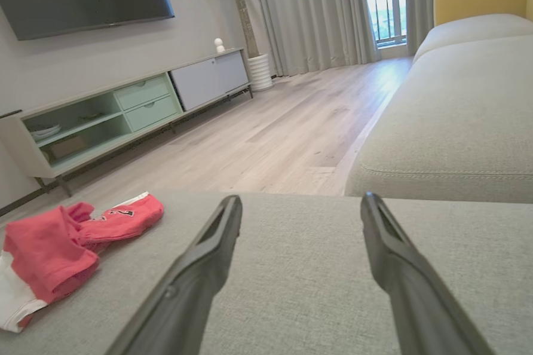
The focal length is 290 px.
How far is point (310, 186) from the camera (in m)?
1.184
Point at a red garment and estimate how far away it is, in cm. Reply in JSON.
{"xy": [45, 264], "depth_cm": 28.9}
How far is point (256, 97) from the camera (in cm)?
313.9
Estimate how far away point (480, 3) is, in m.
2.073
